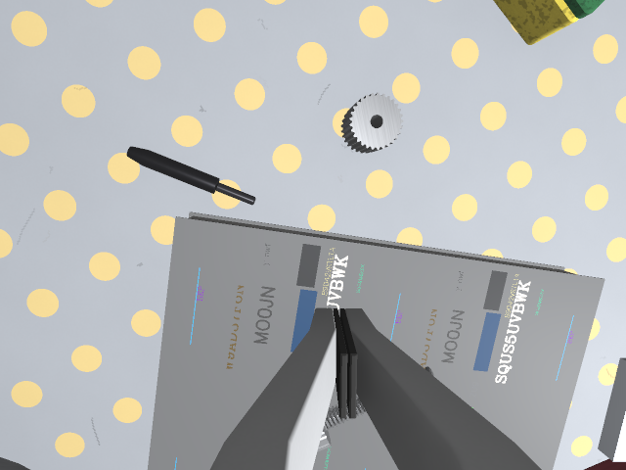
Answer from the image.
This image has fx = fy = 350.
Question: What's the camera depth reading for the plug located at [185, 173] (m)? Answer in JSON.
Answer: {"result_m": 0.150}

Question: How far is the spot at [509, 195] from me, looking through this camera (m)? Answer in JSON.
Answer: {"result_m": 0.176}

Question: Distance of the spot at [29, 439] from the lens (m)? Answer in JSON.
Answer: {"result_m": 0.167}

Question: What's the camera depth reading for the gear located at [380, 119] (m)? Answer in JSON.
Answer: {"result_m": 0.147}

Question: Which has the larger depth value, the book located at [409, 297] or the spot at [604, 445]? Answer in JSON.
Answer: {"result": "spot at [604, 445]"}

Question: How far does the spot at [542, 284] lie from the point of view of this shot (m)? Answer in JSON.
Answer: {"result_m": 0.159}

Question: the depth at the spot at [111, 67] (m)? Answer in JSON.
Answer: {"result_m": 0.148}

